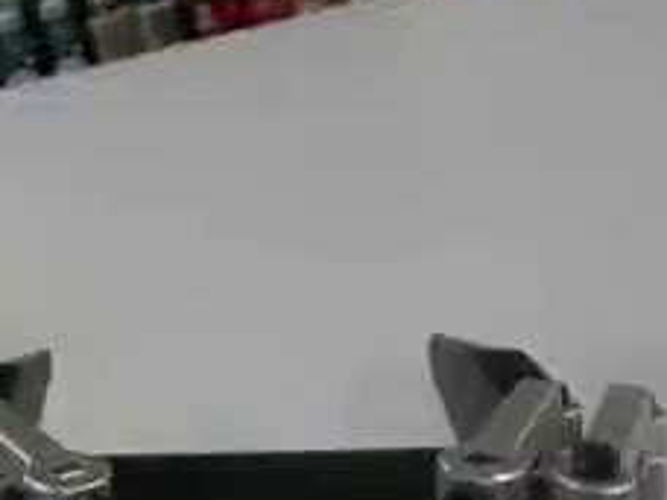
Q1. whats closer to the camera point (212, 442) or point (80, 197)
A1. point (212, 442)

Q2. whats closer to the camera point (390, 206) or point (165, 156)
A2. point (390, 206)

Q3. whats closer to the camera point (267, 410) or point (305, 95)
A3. point (267, 410)

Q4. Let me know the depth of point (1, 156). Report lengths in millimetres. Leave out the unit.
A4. 508

